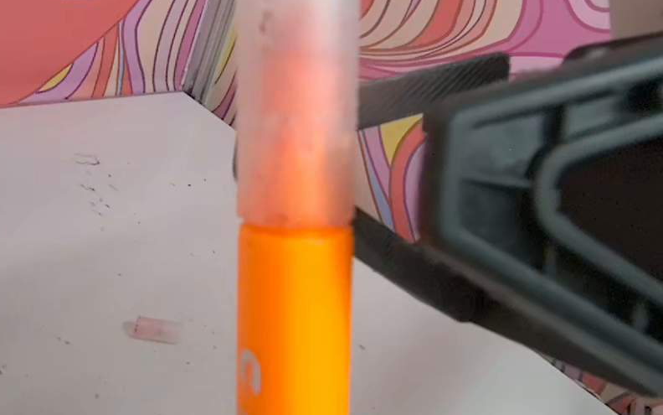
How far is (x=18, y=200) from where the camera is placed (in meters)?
0.486

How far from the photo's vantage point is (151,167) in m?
0.633

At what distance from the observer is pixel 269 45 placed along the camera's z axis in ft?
0.209

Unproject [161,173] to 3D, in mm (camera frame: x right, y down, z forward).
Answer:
(-197, -37, 628)

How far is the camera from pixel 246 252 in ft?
0.218

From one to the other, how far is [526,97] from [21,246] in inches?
18.48

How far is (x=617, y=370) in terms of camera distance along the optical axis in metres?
0.096

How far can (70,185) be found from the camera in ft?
1.766

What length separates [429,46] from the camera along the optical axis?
72.3cm

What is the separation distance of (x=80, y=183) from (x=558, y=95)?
1.832ft

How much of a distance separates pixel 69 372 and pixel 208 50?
617mm

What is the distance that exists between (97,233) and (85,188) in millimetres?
71

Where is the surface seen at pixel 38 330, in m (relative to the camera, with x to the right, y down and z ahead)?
(-0.211, 0.082, 0.384)

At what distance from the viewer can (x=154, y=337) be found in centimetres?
42.8

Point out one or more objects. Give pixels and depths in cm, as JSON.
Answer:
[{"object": "orange pen", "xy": [291, 362], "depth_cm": 6.5}]
